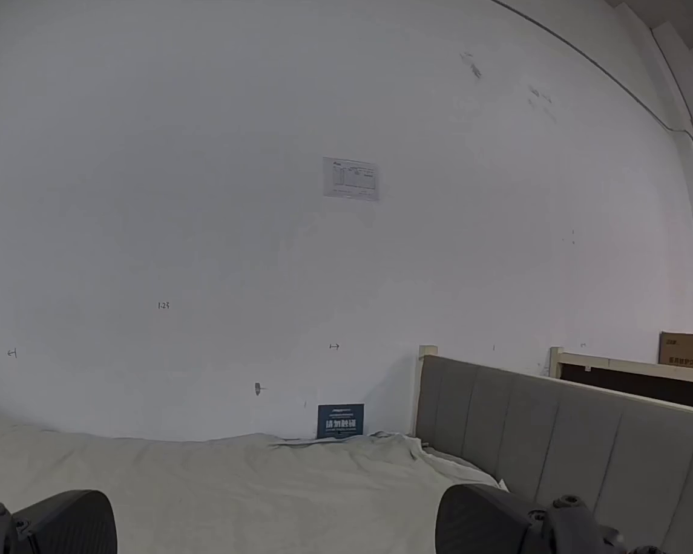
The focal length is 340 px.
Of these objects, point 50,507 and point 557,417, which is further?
point 557,417

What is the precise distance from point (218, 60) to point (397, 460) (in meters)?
1.640

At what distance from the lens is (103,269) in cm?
100.9

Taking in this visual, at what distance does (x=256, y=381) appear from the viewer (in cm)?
113.0

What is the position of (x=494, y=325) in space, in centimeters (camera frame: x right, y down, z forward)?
(67.1, 19.4, 146.4)

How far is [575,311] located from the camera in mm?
1662

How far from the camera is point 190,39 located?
1206 mm

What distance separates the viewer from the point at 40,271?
0.928 meters

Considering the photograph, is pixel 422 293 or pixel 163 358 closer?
pixel 163 358

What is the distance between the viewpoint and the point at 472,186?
1.509m

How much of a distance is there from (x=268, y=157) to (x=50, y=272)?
0.934m

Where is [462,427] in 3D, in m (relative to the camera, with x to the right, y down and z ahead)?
(0.351, 0.416, 0.904)

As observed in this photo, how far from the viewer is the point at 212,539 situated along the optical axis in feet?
1.513

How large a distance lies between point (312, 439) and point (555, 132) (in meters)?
2.142

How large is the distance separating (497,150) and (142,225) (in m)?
1.627

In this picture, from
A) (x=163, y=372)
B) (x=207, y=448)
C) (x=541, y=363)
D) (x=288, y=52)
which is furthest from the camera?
(x=541, y=363)

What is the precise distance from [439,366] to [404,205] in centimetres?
64.5

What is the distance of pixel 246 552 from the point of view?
0.444 metres

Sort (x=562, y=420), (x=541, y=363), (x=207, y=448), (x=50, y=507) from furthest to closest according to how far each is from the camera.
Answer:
1. (x=541, y=363)
2. (x=207, y=448)
3. (x=562, y=420)
4. (x=50, y=507)

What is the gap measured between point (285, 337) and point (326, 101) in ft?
3.194

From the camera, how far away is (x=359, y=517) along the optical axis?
23.47 inches

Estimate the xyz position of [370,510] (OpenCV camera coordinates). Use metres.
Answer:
(0.071, 0.493, 0.627)

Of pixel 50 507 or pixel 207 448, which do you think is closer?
pixel 50 507
